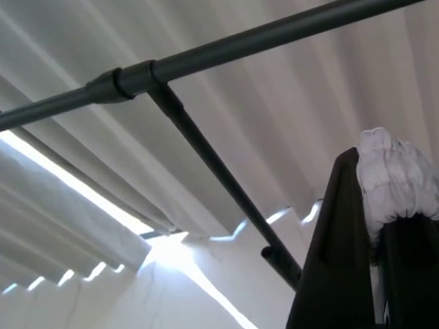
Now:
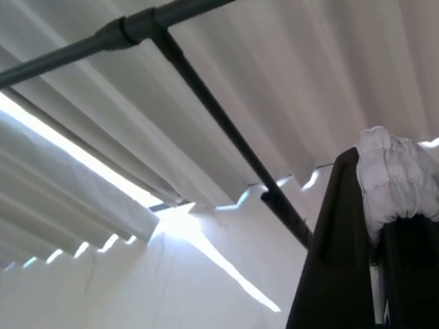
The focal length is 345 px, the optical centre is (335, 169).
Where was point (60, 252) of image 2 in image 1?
[43, 279]
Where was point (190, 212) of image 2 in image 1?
[183, 241]
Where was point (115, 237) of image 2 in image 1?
[103, 265]
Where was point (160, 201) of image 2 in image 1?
[151, 229]
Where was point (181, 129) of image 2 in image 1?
[178, 158]
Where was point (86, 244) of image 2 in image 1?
[71, 272]
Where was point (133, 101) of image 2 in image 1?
[130, 129]
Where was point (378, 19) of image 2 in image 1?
[386, 56]
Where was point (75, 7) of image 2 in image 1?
[75, 35]
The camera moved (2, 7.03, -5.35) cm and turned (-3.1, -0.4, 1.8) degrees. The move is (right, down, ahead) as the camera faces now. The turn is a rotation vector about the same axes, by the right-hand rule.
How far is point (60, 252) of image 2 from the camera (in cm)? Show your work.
Match in image 1: (43, 279)
Lens distortion: too large to triangulate
Estimated depth ≈ 203.6 cm
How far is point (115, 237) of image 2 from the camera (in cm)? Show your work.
Match in image 1: (103, 265)
Lens distortion: small
With the camera's turn undone = (103, 265) rotated by (3.1, 0.4, -1.8) degrees = (112, 252)
Shift in y = 252 − 237 = 15 px
Pixels from centre = 252 − 169 = 83 px
Depth = (focal length × move down − pixels from centre × move ahead) ÷ shift = (345 × 7.03 − 83 × (-5.35)) ÷ 15 = (2425.35 − (-444.05)) ÷ 15 = 2869.4 ÷ 15 = 191.3 cm
